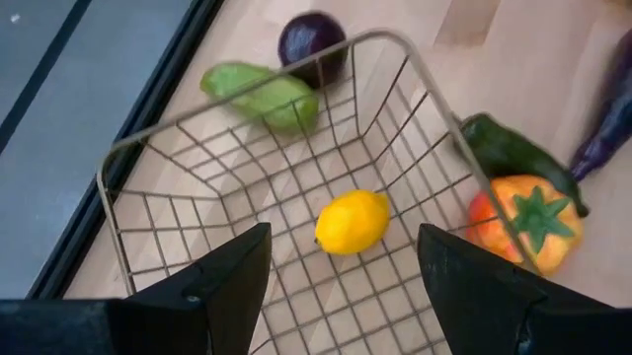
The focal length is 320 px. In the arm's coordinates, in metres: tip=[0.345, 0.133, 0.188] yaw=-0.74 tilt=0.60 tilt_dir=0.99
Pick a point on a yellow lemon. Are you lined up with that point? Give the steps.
Yellow lemon: at (353, 221)
Spot straight below the gripper: (354, 249)
Error right in the picture ≈ 0.000 m
Error up in the picture ≈ 0.022 m
Picture right, in the arm's axes = (cos(yaw), sin(yaw)) = (cos(-0.74), sin(-0.74)) = (0.738, -0.674)
Picture up, in the arm's axes = (-sin(yaw), cos(yaw)) = (0.674, 0.738)
Move = error right × picture right + error up × picture up = 0.000 × (0.738, -0.674) + 0.022 × (0.674, 0.738) = (0.015, 0.016) m
New position = tip + move = (0.345, 0.133) + (0.015, 0.016) = (0.360, 0.149) m
Length of the move = √(0.015² + 0.016²) = 0.022 m
Lined up (within 0.02 m)? 0.022 ≥ 0.02, so no
